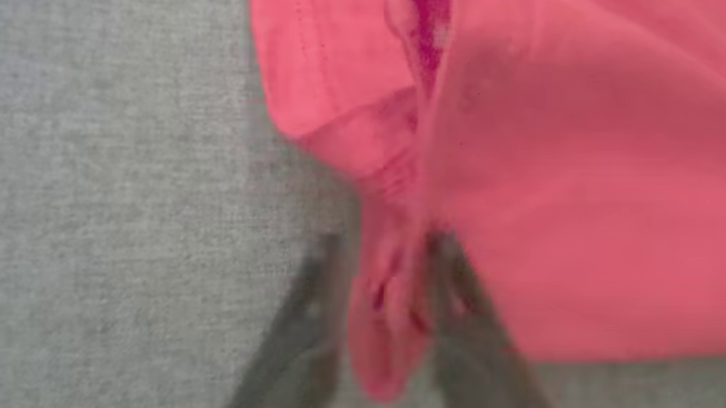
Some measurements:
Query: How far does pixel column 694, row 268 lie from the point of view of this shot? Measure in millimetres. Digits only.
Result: 138
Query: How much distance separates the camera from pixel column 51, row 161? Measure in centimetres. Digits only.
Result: 12.1
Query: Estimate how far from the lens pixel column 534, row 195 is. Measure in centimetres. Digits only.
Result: 13.3
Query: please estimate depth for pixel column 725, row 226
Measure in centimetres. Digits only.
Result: 14.3
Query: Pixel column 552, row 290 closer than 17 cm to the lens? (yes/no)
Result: Yes.
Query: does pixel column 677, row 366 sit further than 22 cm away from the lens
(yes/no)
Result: No.
